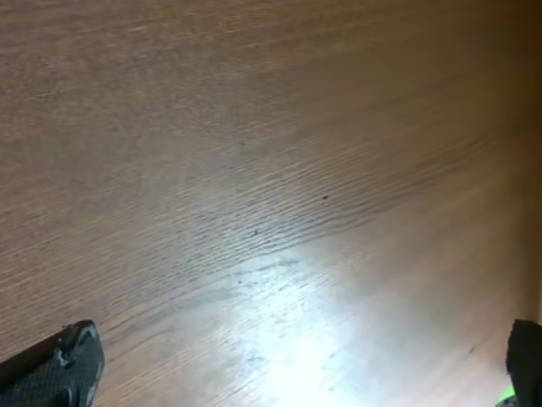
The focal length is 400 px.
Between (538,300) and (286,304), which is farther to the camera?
(538,300)

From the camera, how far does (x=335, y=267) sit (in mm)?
314

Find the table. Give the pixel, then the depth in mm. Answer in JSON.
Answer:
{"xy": [212, 162], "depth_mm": 240}

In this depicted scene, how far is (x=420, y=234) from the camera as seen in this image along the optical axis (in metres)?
0.364

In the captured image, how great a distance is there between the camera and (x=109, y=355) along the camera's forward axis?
234mm

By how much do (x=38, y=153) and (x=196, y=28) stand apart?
10.2 cm

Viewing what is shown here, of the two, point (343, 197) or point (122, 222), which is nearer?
point (122, 222)

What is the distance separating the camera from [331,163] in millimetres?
289

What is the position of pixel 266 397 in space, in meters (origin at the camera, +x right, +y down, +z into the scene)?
(-0.003, 0.148, 0.307)

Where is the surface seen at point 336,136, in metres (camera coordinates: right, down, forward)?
(0.048, -0.048, 0.285)

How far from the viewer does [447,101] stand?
13.49 inches

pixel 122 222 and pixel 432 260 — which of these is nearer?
pixel 122 222

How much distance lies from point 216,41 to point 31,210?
0.129 metres

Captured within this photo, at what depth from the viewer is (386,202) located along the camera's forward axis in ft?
1.077

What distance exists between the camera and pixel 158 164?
0.223 meters

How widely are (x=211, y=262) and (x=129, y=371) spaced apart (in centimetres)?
7.9

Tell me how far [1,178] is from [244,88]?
13.2cm

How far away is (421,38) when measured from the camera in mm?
309
